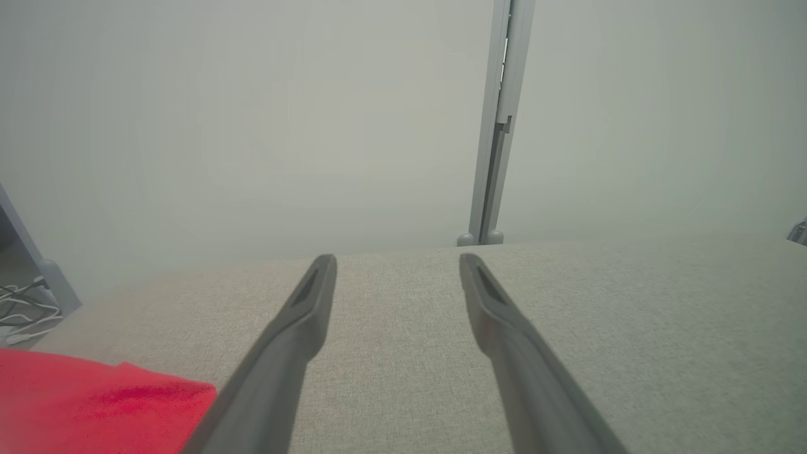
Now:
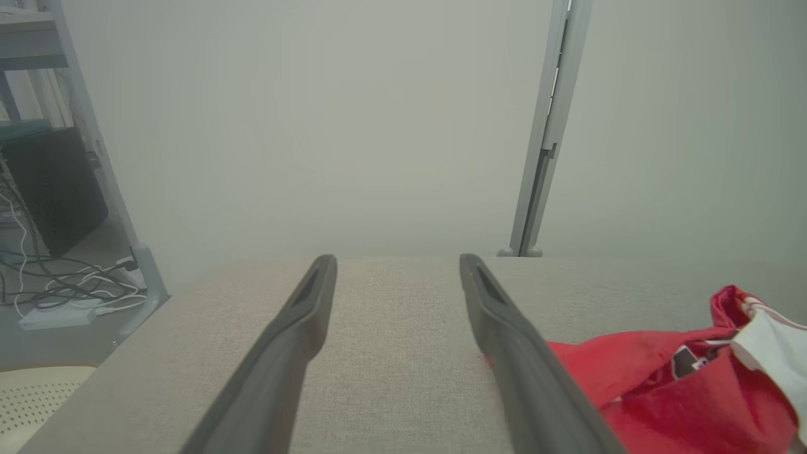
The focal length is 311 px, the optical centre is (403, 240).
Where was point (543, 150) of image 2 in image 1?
[498, 124]
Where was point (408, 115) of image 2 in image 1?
[343, 90]
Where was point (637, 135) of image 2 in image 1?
[595, 105]
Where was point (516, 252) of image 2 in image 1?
[476, 237]
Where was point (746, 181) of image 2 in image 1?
[703, 149]
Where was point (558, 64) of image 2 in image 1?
[509, 27]
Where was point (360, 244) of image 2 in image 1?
[304, 241]
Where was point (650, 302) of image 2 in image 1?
[622, 292]
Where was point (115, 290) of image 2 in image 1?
[32, 313]
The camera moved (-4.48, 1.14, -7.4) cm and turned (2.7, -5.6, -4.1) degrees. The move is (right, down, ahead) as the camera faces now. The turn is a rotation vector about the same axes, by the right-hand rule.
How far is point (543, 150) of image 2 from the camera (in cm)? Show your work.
In image 1: (498, 124)
Lens distortion: small
With the camera's turn undone = (498, 124) rotated by (-2.7, 5.6, 4.1) degrees = (538, 145)
Disparity in x = 538 - 543 = -5 px, too small to triangulate
Estimated depth ~ 70.2 cm
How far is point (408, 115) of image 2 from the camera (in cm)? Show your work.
In image 1: (343, 90)
Lens distortion: small
With the camera's turn undone = (343, 90) rotated by (-2.7, 5.6, 4.1) degrees = (385, 107)
Disparity in x = 385 - 408 = -23 px
Pixels from centre = 385 - 403 = -18 px
Depth = (focal length * move right - pixels from centre * move ahead) / disparity = (311 * (-4.48) - (-18) * (-7.4)) / (-23) = (-1393.28 - 133.2) / (-23) = -1526.48 / (-23) = 66.4 cm
